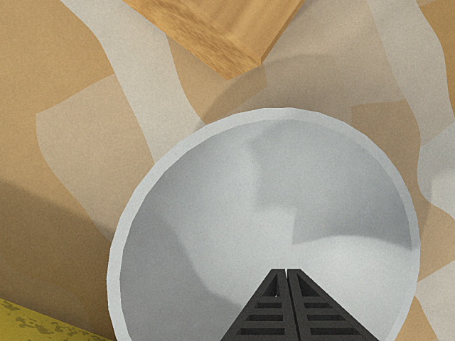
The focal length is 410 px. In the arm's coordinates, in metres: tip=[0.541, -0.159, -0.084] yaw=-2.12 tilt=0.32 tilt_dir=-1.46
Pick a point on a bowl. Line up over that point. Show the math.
Bowl: pixel (261, 222)
Spot straight below the gripper: (269, 261)
Offset right in the picture ≈ -0.003 m
Offset up in the picture ≈ 0.014 m
Picture right, in the arm's axes = (cos(yaw), sin(yaw)) = (cos(-2.12), sin(-2.12)) = (-0.522, -0.853)
Picture up, in the arm's axes = (-sin(yaw), cos(yaw)) = (0.853, -0.522)
Move = offset right × picture right + offset up × picture up = -0.003 × (-0.522, -0.853) + 0.014 × (0.853, -0.522) = (0.014, -0.005) m
Goal = tip + move = (0.541, -0.159) + (0.014, -0.005) = (0.555, -0.164) m
Distance to move = √(0.014² + (-0.005)²) = 0.015 m
Lined up before moving (within 0.02 m)? 0.015 < 0.02, so yes
